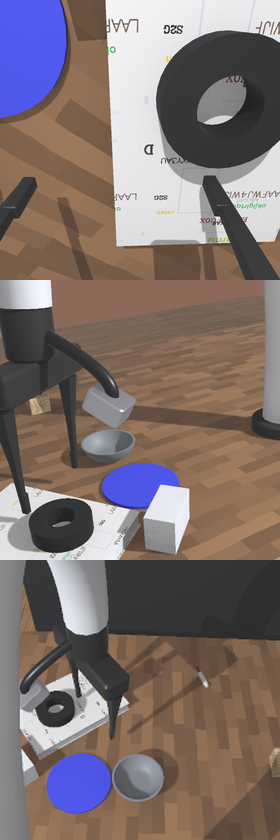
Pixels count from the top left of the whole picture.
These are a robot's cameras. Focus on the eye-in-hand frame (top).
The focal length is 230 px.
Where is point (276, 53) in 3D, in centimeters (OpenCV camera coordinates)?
(5.8, -3.7, 10.0)

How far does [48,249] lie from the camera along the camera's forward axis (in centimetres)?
20.5

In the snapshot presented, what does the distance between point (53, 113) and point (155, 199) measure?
0.088 meters

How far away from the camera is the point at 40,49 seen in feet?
0.414

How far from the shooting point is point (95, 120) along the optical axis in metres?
0.151

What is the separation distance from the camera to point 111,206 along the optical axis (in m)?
0.185

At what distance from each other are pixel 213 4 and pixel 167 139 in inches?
2.58

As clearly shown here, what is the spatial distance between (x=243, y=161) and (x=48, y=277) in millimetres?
210

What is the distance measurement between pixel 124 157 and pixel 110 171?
0.032 m

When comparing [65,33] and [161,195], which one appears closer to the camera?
[65,33]

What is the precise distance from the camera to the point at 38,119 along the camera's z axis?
149 mm

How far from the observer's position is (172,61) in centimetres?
11.2

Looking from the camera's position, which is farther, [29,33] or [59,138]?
[59,138]

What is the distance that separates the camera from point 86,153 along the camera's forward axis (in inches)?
6.37

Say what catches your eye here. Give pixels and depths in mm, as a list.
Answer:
- book (140, 145): 139 mm

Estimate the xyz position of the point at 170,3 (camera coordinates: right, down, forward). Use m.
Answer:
(0.014, -0.062, 0.106)

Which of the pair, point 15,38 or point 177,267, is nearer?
point 15,38

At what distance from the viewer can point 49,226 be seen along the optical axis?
7.56 inches
